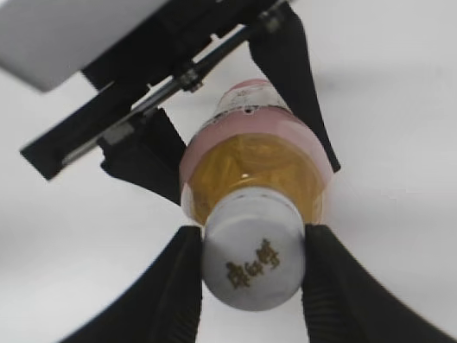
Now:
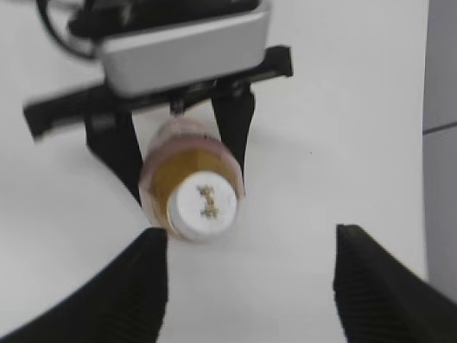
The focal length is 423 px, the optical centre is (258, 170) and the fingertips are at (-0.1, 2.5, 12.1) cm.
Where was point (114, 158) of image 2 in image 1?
[147, 175]
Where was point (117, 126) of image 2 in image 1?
[137, 132]
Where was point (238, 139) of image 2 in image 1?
[300, 91]
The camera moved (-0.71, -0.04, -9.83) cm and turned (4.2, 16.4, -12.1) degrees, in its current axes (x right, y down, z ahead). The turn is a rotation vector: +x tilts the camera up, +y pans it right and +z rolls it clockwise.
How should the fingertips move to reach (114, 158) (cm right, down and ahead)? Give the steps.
In image 1: (147, 175)
Lens distortion: small
Without the rotation = (147, 175) rotated by (-4.2, -16.4, 12.1) degrees = (2, 168)
Disparity in x = 2 - 114 = -112 px
Pixels from centre = 2 - 258 = -256 px
Depth = (focal length · move right - pixels from centre · move ahead) / disparity = (423 · (-0.71) - (-256) · (-9.83)) / (-112) = (-300.33 - 2516.48) / (-112) = -2816.81 / (-112) = 25.2 cm
Right of the camera = (x - centre x) · depth / focal length = (114 - 258) · 25.2 / 423 = -8.6 cm
Down from the camera = (y - centre y) · depth / focal length = (158 - 170) · 25.2 / 423 = -0.7 cm
From the fingertips = (right, down, depth) - fingertips = (-8.6, -0.7, 25.2) - (-0.1, 2.5, 12.1) = (-8.5, -3.2, 13.1) cm
Is that point where the fingertips would close? no
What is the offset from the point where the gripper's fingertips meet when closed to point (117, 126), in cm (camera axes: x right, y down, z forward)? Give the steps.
In image 1: (137, 132)
Lens distortion: small
Without the rotation = (137, 132) rotated by (-4.2, -16.4, 12.1) degrees = (2, 119)
Disparity in x = 2 - 117 = -115 px
Pixels from centre = 2 - 258 = -256 px
Depth = (focal length · move right - pixels from centre · move ahead) / disparity = (423 · (-0.71) - (-256) · (-9.83)) / (-115) = (-300.33 - 2516.48) / (-115) = -2816.81 / (-115) = 24.5 cm
Right of the camera = (x - centre x) · depth / focal length = (117 - 258) · 24.5 / 423 = -8.2 cm
Down from the camera = (y - centre y) · depth / focal length = (126 - 170) · 24.5 / 423 = -2.5 cm
From the fingertips = (right, down, depth) - fingertips = (-8.2, -2.5, 24.5) - (-0.1, 2.5, 12.1) = (-8.1, -5.0, 12.4) cm
Is that point where the fingertips would close? no
